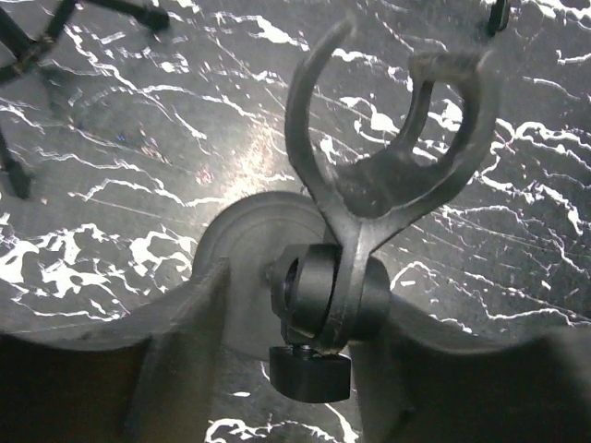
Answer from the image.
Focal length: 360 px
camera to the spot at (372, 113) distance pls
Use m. 0.281
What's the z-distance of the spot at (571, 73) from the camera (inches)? 12.2
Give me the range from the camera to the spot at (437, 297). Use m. 0.268
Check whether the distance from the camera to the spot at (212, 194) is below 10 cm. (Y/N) N
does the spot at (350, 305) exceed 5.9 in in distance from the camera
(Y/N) N
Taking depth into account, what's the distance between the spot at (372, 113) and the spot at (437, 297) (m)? 0.149
